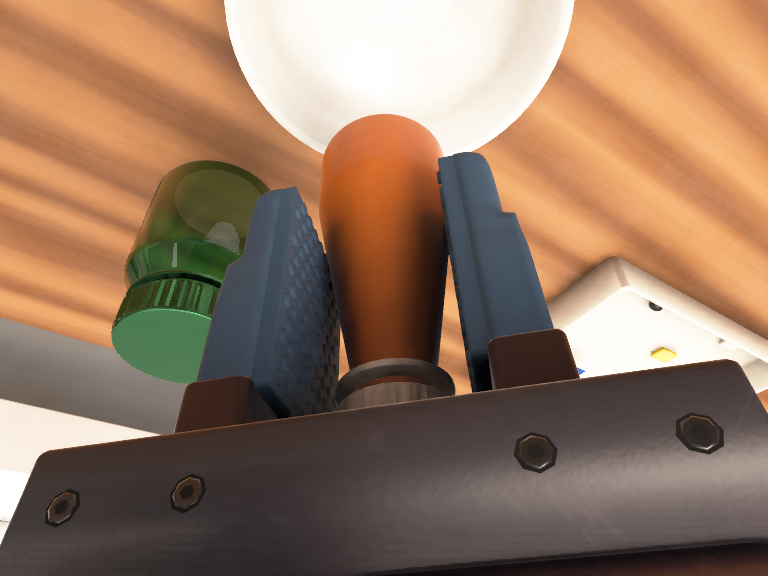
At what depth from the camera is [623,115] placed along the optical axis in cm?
25.6

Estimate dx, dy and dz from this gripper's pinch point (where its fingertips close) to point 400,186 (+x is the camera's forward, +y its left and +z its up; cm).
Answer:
(-0.7, -0.4, 1.0)

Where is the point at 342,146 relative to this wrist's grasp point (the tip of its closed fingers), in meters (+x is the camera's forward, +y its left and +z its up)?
(0.008, 0.011, 0.023)

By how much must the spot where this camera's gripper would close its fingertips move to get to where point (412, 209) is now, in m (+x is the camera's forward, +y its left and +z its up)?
(-0.009, -0.007, 0.004)

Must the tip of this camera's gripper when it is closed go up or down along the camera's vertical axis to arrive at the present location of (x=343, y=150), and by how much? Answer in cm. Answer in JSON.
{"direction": "up", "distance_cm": 2.2}

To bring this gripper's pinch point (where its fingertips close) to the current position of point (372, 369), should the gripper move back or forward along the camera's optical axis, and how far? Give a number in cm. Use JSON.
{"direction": "back", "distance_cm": 3.4}

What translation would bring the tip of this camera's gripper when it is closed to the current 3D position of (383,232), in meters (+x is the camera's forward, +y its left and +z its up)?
(-0.014, 0.000, -0.001)

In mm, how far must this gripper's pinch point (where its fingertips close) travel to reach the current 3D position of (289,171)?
159

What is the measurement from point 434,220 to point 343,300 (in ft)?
0.097

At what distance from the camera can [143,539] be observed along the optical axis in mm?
64

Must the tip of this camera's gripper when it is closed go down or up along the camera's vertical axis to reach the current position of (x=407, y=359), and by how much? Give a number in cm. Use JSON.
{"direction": "down", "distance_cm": 2.7}

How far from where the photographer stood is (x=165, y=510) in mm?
66

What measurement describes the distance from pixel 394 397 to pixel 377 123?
79 mm

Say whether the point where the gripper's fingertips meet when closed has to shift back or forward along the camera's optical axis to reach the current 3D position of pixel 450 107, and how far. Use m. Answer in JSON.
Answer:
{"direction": "forward", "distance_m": 0.094}

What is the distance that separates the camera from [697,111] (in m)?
0.255

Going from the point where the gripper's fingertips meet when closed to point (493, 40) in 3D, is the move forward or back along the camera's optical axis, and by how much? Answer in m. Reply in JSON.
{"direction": "forward", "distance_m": 0.080}

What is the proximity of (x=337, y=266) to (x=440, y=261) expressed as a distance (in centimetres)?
2.4

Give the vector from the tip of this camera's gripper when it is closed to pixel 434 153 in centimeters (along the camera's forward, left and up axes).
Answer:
(0.9, -1.3, 2.2)

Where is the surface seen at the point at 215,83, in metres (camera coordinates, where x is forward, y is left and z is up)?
(0.239, 0.076, 0.092)

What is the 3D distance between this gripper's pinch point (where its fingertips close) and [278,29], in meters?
0.118
